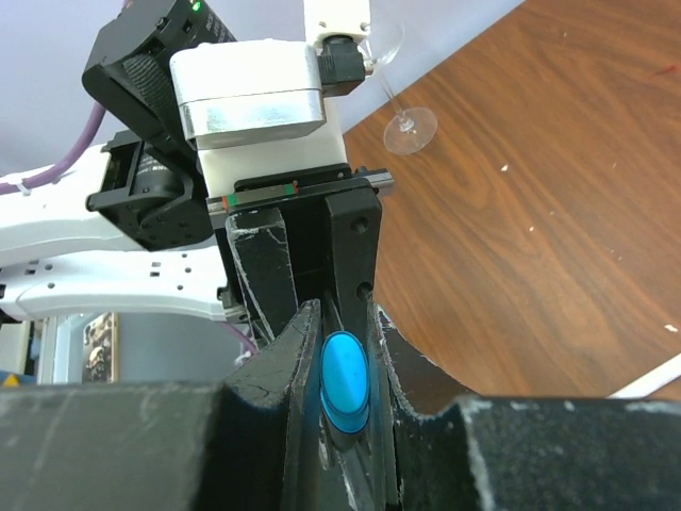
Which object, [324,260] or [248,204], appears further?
[324,260]

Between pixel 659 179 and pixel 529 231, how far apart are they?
0.127 meters

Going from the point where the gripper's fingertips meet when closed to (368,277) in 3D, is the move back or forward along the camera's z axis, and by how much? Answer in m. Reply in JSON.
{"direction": "forward", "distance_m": 0.038}

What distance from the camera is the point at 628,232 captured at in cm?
39.5

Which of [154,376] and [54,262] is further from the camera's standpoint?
[154,376]

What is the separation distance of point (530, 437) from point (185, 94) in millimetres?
117

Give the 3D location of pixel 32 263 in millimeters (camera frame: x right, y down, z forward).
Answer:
(-282, 1, 368)

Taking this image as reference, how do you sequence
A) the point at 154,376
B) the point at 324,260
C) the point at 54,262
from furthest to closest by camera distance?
the point at 154,376
the point at 54,262
the point at 324,260

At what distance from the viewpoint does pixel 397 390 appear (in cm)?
7.6

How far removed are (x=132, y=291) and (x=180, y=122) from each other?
22.7cm

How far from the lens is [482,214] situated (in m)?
0.476

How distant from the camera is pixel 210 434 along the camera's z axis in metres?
0.032

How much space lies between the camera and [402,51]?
606 mm

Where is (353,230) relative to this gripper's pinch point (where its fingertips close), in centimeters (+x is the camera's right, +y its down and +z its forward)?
(0.3, -3.1, 2.3)

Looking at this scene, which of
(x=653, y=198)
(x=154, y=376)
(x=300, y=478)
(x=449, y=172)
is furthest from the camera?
(x=154, y=376)

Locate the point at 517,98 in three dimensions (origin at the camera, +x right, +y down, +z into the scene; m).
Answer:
(0.211, -0.204, 0.519)

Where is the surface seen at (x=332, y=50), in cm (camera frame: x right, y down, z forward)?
(-0.5, -6.4, 12.7)

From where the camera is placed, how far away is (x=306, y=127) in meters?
0.129

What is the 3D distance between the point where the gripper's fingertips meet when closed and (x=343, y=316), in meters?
0.040

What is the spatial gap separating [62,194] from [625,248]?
18.30 inches

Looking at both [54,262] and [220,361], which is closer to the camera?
[54,262]

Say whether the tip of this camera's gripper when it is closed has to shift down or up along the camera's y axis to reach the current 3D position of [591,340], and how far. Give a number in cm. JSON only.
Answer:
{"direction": "down", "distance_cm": 5.2}

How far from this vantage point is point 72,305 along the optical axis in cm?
37.7

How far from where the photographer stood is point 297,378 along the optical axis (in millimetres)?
82

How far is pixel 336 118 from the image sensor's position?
0.169 meters

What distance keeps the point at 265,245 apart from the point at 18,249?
0.246 m

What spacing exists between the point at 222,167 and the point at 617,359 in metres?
0.364
